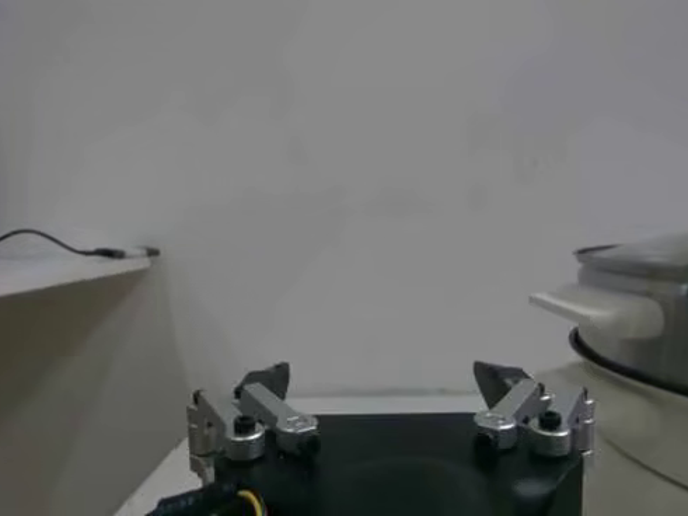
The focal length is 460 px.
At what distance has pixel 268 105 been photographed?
2.133 ft

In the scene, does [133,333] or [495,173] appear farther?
[133,333]

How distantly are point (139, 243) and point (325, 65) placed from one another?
368 mm

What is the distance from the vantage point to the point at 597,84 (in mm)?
611

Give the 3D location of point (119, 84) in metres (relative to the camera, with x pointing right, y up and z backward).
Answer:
(-0.319, 0.247, -0.666)

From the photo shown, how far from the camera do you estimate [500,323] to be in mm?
643

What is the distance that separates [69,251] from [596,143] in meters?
0.747

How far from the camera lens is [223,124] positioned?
657 millimetres

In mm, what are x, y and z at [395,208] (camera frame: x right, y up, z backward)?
(73, 69, -644)

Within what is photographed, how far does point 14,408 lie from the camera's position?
0.703 meters

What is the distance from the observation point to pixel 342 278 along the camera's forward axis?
65.7 cm

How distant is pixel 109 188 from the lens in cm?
67.6

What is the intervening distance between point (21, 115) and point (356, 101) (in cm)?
48.8

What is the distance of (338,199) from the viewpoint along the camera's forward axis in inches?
25.60

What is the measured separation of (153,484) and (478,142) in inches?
22.12

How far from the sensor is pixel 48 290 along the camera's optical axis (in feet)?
2.245

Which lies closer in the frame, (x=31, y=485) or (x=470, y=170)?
(x=470, y=170)

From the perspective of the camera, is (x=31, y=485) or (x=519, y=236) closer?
(x=519, y=236)

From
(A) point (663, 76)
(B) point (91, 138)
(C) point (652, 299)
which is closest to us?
(C) point (652, 299)

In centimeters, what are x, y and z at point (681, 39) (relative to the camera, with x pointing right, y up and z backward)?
(45.3, 29.2, -59.9)

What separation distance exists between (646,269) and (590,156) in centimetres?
42.2

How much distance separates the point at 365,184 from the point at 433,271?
0.155m

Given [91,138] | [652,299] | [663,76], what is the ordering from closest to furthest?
[652,299], [663,76], [91,138]
